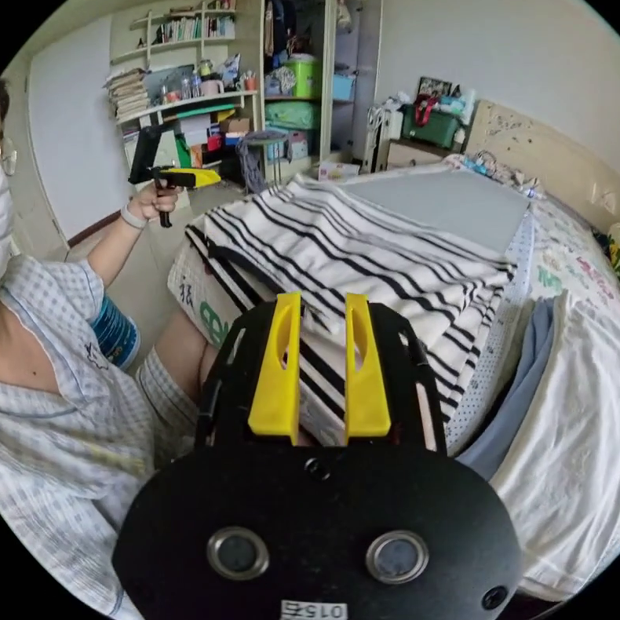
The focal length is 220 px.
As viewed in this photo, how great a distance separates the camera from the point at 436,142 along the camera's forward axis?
132.0 centimetres

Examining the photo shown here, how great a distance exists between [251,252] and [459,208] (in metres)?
0.559

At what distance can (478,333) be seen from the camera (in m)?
0.220

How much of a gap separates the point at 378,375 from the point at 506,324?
1.014ft

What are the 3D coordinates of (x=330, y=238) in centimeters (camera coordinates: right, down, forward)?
(2.9, -10.7, 31.6)

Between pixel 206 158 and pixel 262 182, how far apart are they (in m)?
0.705

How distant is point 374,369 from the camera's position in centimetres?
7.6

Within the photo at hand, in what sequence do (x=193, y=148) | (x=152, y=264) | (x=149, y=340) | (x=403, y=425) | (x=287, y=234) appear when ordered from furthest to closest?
(x=193, y=148) → (x=152, y=264) → (x=149, y=340) → (x=287, y=234) → (x=403, y=425)

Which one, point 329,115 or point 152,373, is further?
point 329,115

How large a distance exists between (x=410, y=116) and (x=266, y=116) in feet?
4.298

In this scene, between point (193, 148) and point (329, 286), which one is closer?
point (329, 286)

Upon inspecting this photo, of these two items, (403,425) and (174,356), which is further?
(174,356)

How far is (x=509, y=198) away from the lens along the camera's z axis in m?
0.696

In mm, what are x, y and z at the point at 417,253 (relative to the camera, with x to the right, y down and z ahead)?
(154, -80, 285)

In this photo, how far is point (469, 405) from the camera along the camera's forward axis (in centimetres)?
18.9

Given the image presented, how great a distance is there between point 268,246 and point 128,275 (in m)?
1.289

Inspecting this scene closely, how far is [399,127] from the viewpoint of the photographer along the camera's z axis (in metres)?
1.440

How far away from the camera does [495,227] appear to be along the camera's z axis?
1.408 ft

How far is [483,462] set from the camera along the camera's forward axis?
5.77 inches

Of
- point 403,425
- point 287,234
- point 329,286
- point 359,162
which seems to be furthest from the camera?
point 359,162

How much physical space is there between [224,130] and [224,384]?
7.479ft

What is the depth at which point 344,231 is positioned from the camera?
1.094 ft

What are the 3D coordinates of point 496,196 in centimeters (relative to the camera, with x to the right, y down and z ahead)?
(79.8, -47.8, 65.5)
